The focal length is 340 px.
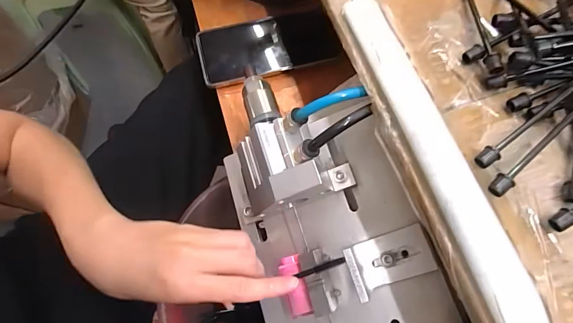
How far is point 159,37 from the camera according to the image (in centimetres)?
88.8

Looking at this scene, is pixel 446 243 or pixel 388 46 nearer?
pixel 446 243

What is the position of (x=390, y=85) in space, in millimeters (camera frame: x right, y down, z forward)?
(72, -52, 235)

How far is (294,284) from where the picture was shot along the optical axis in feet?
0.82

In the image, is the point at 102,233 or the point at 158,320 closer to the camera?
the point at 102,233

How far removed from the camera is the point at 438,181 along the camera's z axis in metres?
0.21

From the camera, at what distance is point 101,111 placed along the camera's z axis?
128.1 centimetres

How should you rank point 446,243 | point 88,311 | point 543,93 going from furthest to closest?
point 88,311 → point 543,93 → point 446,243

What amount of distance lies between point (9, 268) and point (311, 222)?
1.438 feet

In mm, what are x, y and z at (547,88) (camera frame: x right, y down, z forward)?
(175, -49, 230)

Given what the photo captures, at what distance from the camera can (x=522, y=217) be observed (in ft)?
0.69

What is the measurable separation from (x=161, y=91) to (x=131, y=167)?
13.1 centimetres

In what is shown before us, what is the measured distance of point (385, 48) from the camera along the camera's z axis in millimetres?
242

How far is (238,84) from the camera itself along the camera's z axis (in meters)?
0.39

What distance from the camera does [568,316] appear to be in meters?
0.19

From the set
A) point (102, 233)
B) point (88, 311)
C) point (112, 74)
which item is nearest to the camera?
point (102, 233)

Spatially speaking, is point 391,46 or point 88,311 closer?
point 391,46

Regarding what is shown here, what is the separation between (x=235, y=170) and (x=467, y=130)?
0.21m

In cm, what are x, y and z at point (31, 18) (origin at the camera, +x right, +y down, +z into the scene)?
(-62.7, -35.2, 84.2)

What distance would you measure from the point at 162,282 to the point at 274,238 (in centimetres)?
11.7

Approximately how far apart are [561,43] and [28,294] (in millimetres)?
639

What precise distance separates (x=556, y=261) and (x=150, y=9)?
88.6 cm

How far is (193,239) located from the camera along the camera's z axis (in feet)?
0.83
